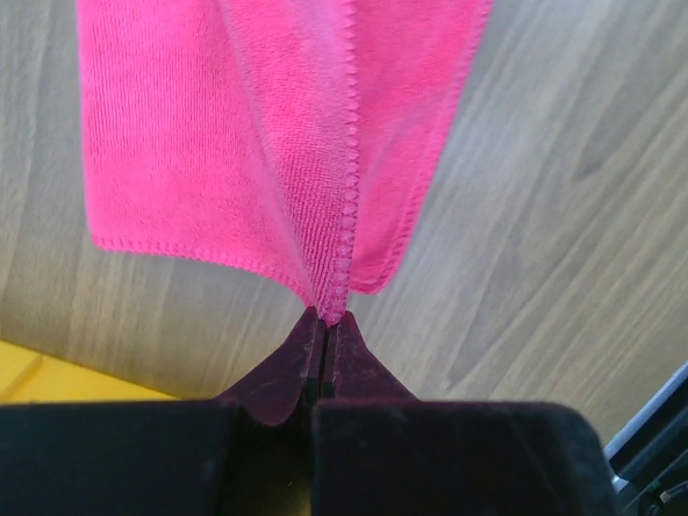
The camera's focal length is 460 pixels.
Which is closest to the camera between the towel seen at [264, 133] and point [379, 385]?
point [379, 385]
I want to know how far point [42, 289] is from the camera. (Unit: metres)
approx. 0.22 metres
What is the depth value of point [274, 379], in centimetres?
approx. 9 centimetres
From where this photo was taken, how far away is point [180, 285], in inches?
approx. 9 inches
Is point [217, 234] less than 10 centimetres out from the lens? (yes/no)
no
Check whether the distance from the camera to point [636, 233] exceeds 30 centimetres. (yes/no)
no
